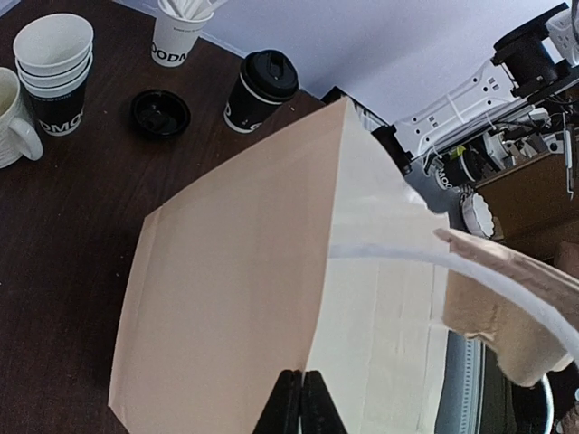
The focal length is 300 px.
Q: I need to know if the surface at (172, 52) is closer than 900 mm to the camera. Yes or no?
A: yes
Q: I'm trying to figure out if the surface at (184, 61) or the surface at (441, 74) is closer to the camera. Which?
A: the surface at (184, 61)
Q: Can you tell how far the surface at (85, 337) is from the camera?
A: approximately 265 mm
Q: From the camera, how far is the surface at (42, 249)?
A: approximately 264 mm
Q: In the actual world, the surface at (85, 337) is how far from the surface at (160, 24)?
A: approximately 429 mm
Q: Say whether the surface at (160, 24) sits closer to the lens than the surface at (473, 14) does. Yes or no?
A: yes
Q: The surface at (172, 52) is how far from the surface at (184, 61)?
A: approximately 50 mm
